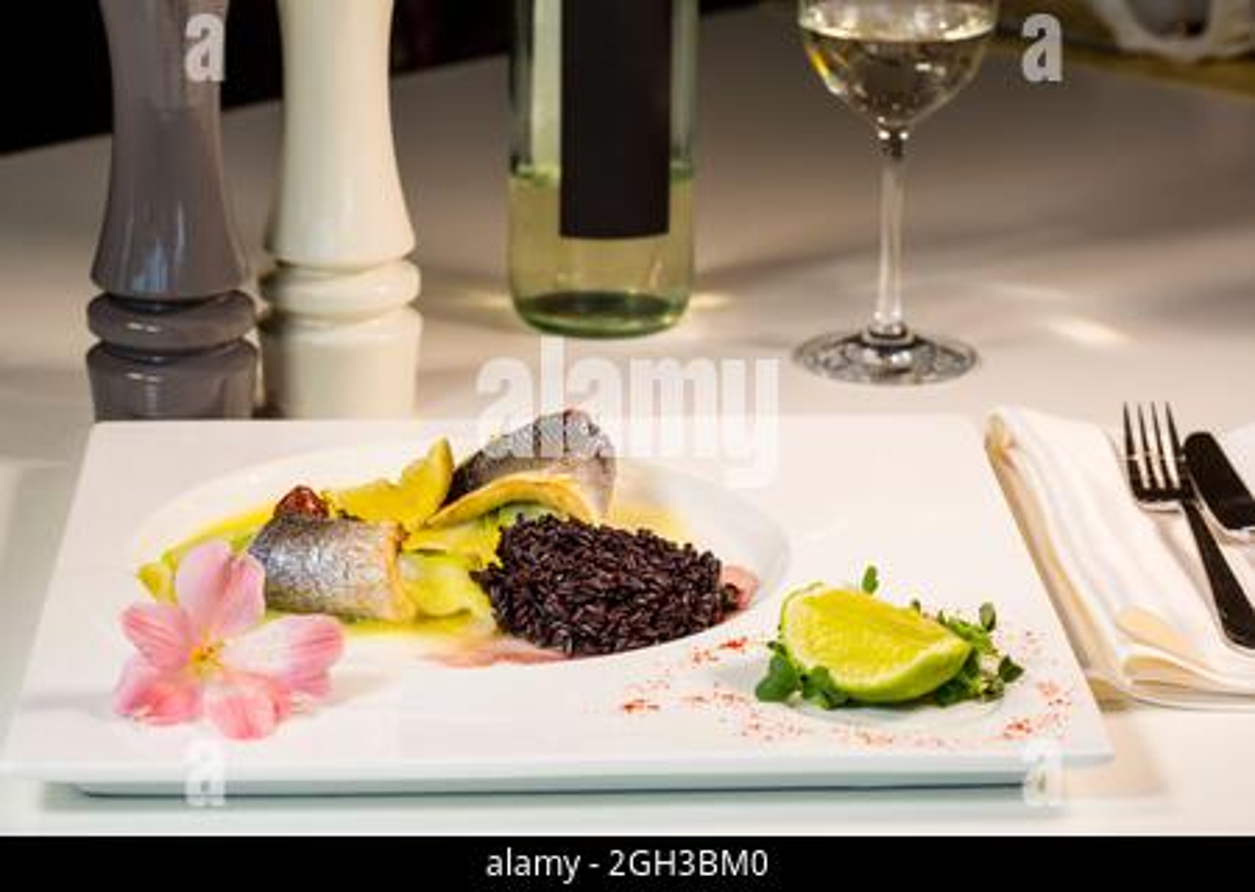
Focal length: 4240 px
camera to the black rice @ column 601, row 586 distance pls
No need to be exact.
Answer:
About 132 centimetres from the camera.
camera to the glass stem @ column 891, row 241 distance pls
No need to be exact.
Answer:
About 168 centimetres from the camera.
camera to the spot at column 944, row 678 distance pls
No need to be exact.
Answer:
About 125 centimetres from the camera.
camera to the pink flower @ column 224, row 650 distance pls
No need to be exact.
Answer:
About 127 centimetres from the camera.
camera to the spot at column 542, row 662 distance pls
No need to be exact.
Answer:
About 131 centimetres from the camera.
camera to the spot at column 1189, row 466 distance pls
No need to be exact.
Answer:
About 148 centimetres from the camera.
